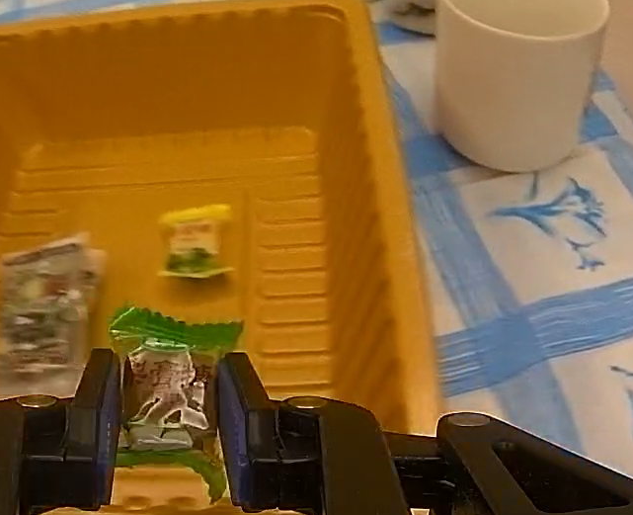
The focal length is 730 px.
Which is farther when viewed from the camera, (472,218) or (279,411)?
(472,218)

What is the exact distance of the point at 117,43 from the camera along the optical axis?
0.355 metres

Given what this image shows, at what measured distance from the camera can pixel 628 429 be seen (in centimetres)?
26.5

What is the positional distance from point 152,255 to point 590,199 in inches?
8.33

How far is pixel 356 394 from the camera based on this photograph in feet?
0.823

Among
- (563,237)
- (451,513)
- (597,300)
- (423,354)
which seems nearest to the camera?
(451,513)

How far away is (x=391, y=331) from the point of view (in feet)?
0.738

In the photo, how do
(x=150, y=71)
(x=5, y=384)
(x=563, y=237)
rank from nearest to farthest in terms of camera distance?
(x=5, y=384) < (x=563, y=237) < (x=150, y=71)

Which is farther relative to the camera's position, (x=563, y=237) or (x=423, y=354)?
(x=563, y=237)

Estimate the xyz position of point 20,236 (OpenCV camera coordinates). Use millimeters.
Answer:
(-142, -9, 337)

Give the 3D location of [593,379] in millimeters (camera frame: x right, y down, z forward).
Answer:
(112, 49, 281)

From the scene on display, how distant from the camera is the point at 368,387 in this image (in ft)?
0.785

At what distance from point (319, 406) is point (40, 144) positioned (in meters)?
0.327

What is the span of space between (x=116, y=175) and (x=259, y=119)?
80 millimetres

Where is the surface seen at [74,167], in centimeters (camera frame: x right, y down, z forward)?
(-12.6, -4.7, 37.1)

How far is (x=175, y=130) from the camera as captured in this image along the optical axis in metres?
0.382

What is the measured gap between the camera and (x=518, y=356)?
289mm

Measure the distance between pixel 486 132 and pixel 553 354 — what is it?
111 millimetres

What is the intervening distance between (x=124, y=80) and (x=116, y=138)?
0.111ft

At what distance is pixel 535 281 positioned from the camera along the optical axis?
1.032 ft

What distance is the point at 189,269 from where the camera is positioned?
0.309 meters

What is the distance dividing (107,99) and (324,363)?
18.7 cm

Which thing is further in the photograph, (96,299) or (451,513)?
(96,299)
